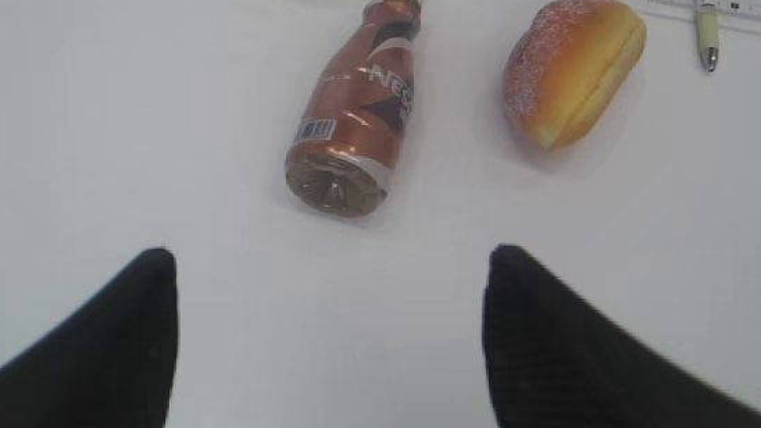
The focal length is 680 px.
Query: The coffee @ (358,118): left or right of the hand?
Result: My answer: right.
Query: How far must the end effector move forward until its tips are level with the coffee @ (358,118) (mm)? A rough figure will do.
Result: It's 227 millimetres.
